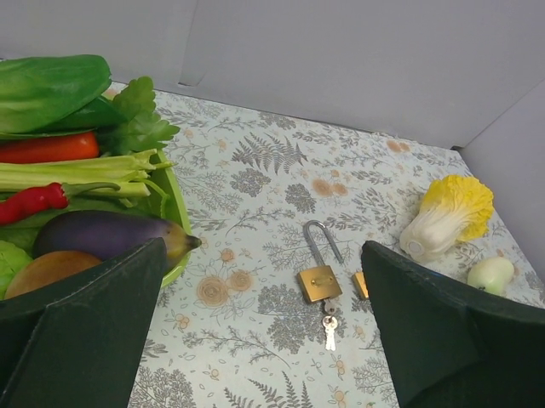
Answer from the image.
What's the distance to the surface at [123, 159] from the camera position?
=> 37.1 cm
Is the surface at [94, 156] less than 19 cm away from where the picture was taken?
=> No
So how far is the surface at [75, 235] from the surface at [388, 217]?
=> 52.3 cm
Depth reading at the surface at [255, 163]?
=> 57.3 cm
